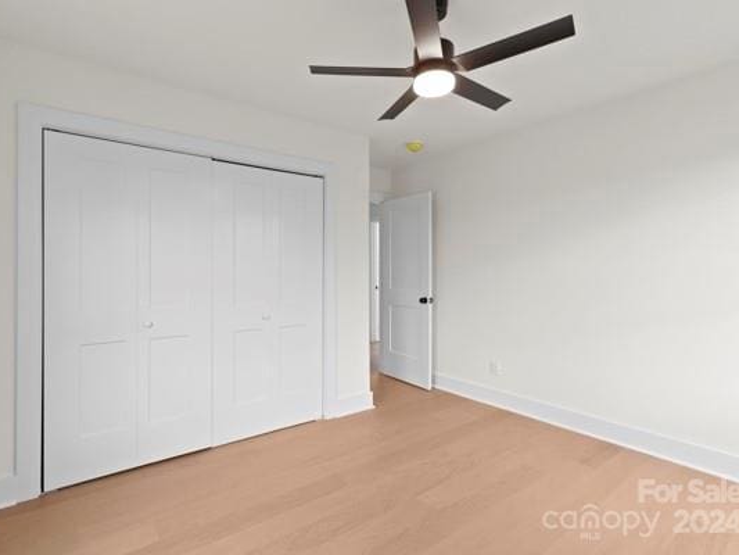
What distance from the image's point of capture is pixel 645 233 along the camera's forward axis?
2633 millimetres

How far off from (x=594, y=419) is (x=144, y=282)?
10.6ft

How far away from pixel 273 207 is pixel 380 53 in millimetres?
1301

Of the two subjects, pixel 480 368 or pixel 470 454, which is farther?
pixel 480 368

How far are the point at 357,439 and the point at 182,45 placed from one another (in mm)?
2684

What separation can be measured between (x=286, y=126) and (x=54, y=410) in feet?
7.65

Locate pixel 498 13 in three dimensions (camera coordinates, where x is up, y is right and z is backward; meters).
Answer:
(1.21, 0.59, -1.79)

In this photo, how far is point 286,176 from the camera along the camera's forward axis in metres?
2.94

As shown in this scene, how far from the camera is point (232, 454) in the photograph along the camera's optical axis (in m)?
2.55

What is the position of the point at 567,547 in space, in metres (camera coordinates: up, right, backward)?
(-1.20, 0.88, -1.74)

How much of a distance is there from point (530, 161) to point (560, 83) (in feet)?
2.65

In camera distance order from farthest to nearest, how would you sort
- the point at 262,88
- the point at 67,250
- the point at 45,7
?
the point at 262,88, the point at 67,250, the point at 45,7

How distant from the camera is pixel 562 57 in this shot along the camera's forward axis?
7.17 feet

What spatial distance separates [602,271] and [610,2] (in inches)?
67.6

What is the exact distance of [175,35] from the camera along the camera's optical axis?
1926 mm

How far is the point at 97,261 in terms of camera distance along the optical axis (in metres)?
2.18

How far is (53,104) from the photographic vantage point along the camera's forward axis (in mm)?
2045

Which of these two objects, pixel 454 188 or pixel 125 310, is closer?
pixel 125 310

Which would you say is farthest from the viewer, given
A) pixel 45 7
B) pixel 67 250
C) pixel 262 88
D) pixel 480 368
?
pixel 480 368

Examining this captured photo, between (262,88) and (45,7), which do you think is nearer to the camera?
(45,7)

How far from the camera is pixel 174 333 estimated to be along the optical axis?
246 centimetres

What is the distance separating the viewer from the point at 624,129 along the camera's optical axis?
2706 mm

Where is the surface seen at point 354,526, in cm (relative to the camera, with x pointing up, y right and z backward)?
(-119, -8, -185)
